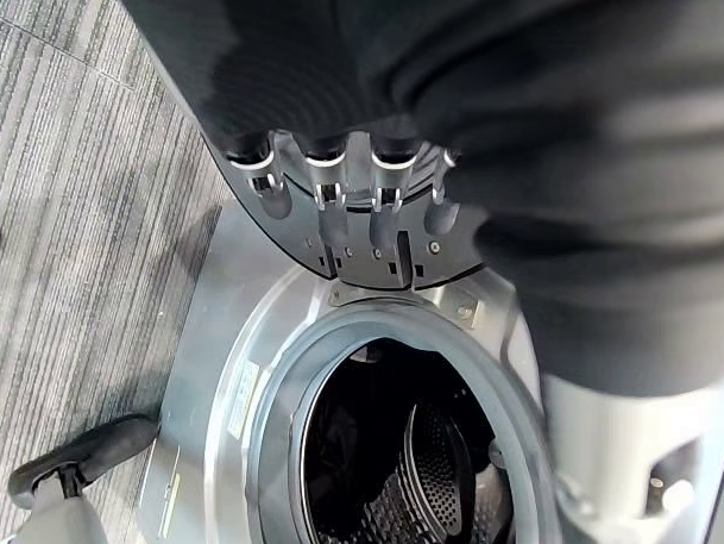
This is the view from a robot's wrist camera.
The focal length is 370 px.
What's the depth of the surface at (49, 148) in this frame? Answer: roughly 43.7 cm
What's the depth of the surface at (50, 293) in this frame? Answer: roughly 45.1 cm
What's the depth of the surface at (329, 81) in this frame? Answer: roughly 7.0 cm
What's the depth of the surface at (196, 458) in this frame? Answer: roughly 43.0 cm
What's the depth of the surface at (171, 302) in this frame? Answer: roughly 53.6 cm
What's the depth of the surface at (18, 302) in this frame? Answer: roughly 43.4 cm
